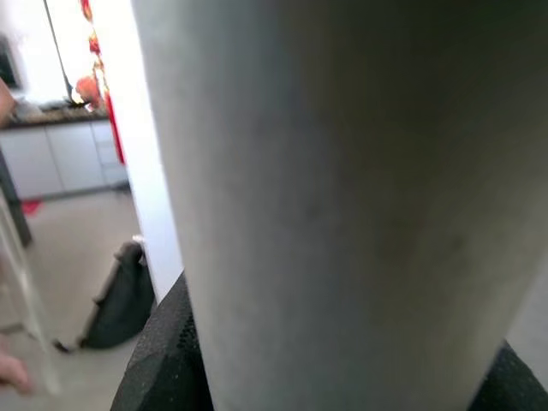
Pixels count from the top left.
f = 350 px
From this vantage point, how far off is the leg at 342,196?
Around 1.8 inches.

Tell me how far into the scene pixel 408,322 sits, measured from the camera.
Around 2.1 inches.

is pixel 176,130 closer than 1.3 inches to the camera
No.

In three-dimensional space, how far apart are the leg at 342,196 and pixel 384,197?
Around 0.2 inches.

